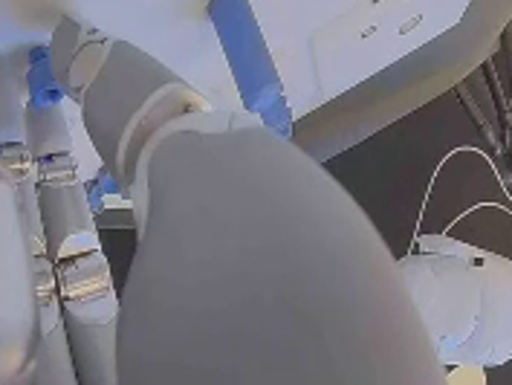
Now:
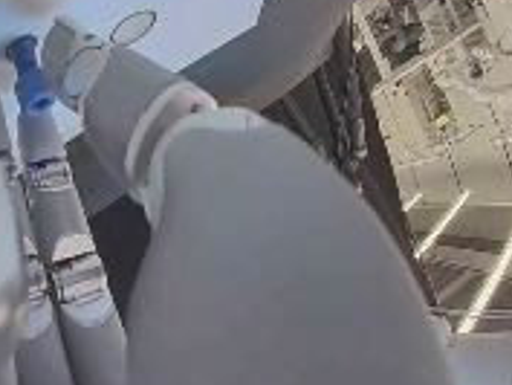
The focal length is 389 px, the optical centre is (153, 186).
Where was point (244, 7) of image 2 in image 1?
[453, 12]
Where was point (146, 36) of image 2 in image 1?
[407, 29]
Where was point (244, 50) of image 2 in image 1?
[445, 41]
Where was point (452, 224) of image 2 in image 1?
out of view
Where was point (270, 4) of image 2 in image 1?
[467, 10]
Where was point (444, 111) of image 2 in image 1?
out of view
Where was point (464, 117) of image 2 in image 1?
out of view
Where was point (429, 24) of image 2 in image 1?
out of view
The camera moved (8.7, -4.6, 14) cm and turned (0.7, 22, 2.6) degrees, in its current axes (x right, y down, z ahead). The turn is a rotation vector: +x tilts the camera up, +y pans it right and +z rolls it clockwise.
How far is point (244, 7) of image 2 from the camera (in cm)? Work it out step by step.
Match in image 1: (453, 12)
Lens distortion: too large to triangulate
Depth ≈ 21.5 cm
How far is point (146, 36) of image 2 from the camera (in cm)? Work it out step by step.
Match in image 1: (407, 29)
Lens distortion: too large to triangulate
Depth ≈ 17.5 cm
